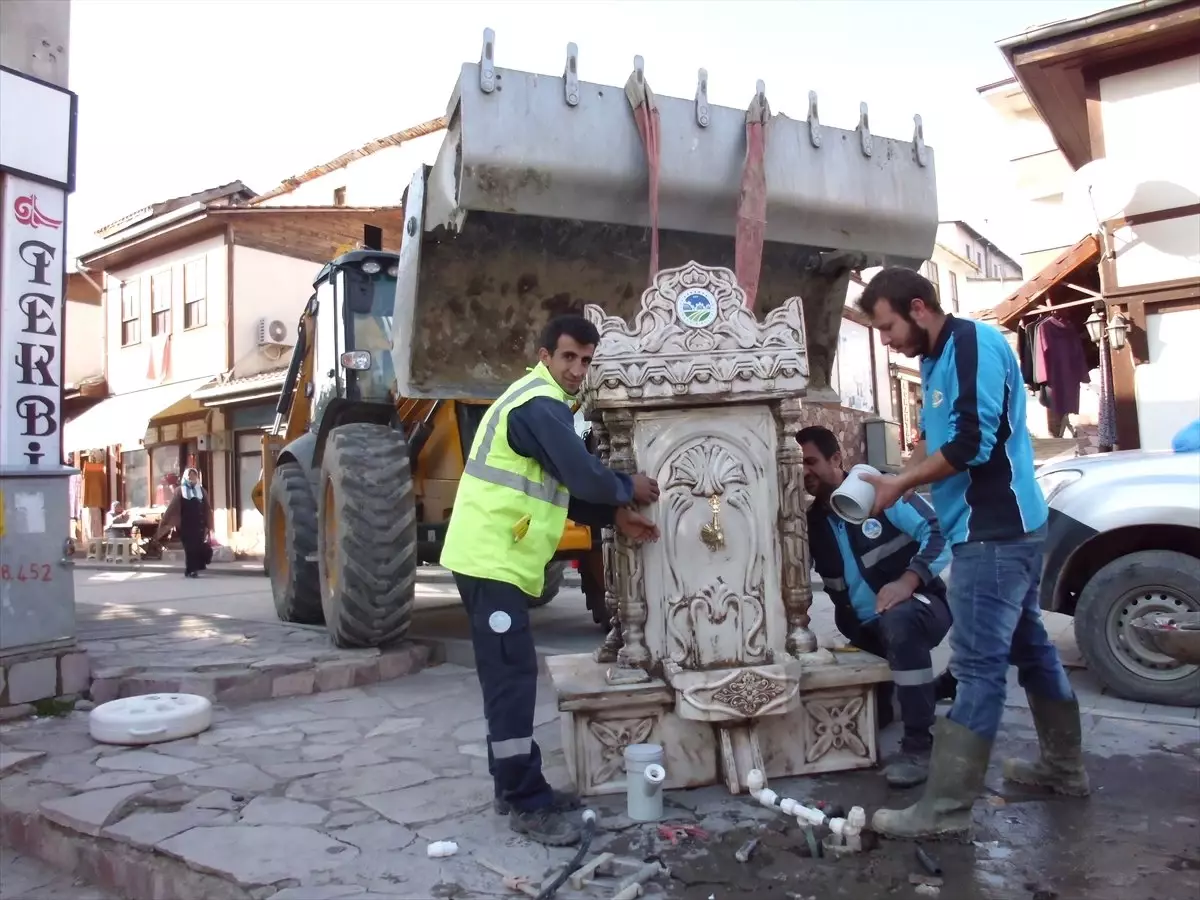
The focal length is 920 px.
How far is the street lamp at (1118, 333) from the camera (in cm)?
840.6
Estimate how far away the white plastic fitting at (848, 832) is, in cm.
249.8
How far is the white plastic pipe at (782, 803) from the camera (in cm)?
273.2
